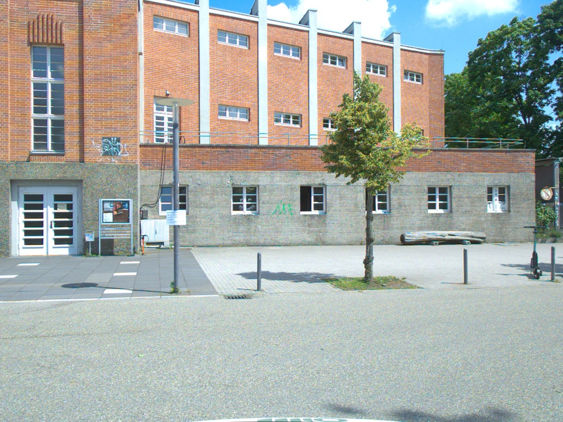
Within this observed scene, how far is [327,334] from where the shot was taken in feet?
24.1

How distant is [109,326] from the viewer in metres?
8.20

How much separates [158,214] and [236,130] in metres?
6.12

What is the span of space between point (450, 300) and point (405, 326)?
3.14 meters

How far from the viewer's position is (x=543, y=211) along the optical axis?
27.4m

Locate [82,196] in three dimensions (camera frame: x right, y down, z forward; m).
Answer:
(-7.02, -0.49, 19.87)

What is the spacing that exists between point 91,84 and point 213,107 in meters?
7.40

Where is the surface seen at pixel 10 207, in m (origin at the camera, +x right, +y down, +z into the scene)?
(-9.17, -0.12, 19.09)

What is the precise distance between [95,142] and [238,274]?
834 cm

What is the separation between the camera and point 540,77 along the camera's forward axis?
127ft

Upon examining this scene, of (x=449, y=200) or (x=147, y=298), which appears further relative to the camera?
(x=449, y=200)

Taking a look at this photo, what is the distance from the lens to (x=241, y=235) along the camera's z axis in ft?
78.0

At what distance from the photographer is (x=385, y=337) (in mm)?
7262

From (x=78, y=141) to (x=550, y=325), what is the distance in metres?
16.4

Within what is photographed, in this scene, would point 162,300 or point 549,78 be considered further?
point 549,78

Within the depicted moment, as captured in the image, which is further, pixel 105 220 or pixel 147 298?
pixel 105 220

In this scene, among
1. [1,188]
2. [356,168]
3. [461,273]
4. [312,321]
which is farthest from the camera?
[1,188]

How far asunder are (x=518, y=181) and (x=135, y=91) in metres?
17.6

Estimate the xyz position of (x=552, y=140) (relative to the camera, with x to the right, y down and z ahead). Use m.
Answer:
(19.94, -4.93, 42.11)

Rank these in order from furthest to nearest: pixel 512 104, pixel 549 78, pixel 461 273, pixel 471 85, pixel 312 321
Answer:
pixel 471 85, pixel 512 104, pixel 549 78, pixel 461 273, pixel 312 321

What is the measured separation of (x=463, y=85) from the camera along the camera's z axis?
47.8 meters

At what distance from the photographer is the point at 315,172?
2447 centimetres

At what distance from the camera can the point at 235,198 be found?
2893 cm
